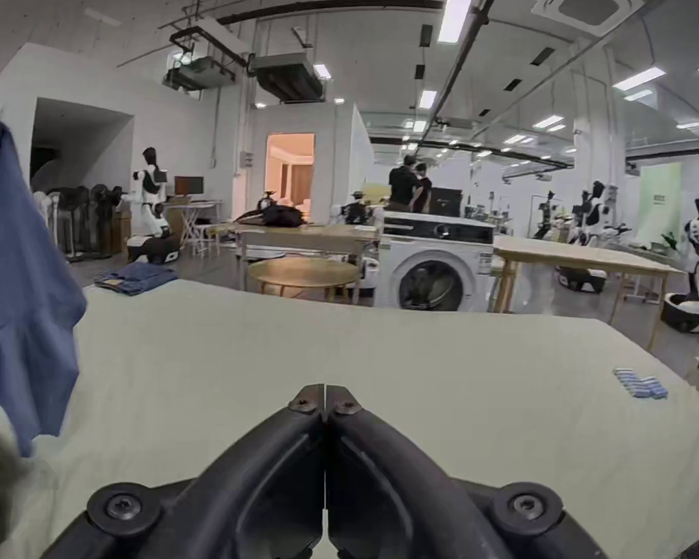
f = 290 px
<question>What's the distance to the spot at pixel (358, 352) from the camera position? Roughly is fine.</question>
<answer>approximately 0.7 m</answer>
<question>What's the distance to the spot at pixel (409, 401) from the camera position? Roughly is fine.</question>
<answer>approximately 0.5 m</answer>
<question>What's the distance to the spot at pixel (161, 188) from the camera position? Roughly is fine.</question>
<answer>approximately 3.2 m</answer>
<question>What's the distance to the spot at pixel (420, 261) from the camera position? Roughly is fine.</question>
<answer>approximately 1.4 m</answer>
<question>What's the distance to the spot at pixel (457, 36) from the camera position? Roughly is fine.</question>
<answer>approximately 3.0 m</answer>
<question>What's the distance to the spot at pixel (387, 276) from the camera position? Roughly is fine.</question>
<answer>approximately 1.5 m</answer>
